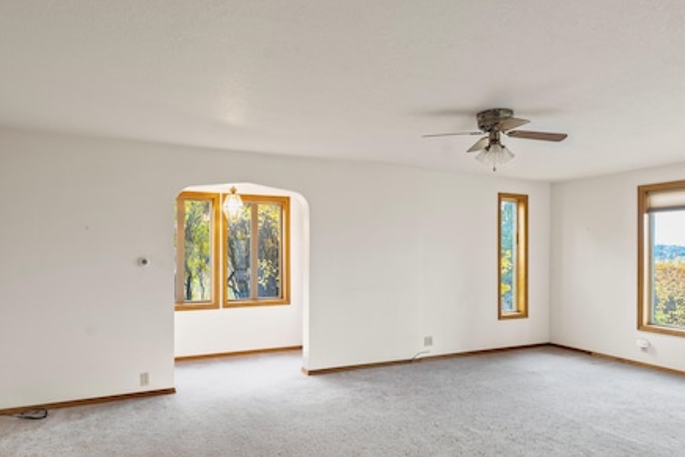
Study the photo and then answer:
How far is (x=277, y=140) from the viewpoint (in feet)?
15.3

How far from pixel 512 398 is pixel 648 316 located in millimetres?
2621

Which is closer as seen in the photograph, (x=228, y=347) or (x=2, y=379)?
(x=2, y=379)

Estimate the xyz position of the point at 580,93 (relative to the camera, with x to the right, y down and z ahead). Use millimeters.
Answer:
(1586, -893, 3270)

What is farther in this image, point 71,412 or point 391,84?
point 71,412

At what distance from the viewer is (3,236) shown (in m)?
4.19

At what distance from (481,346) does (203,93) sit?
16.7ft

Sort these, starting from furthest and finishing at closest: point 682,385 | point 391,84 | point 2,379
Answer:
point 682,385
point 2,379
point 391,84

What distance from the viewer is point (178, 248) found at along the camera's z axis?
6537mm

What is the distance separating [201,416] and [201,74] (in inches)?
112

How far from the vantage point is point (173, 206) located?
4.88 metres

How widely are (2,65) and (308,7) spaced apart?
1942 millimetres

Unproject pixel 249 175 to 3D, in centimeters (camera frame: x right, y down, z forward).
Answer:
(-99, -56, 521)

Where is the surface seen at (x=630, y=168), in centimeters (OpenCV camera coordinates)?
(361, -74, 609)

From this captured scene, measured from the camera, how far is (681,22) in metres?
2.27

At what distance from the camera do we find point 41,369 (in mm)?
4258

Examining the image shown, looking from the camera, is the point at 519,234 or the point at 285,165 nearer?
the point at 285,165

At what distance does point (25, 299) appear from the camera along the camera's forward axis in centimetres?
423

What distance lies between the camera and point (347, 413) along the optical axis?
4172 mm

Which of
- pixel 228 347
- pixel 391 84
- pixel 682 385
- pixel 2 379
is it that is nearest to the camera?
pixel 391 84

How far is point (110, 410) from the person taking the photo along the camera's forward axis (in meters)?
4.25

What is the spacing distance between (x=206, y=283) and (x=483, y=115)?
14.9ft

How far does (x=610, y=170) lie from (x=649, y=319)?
1.94 meters
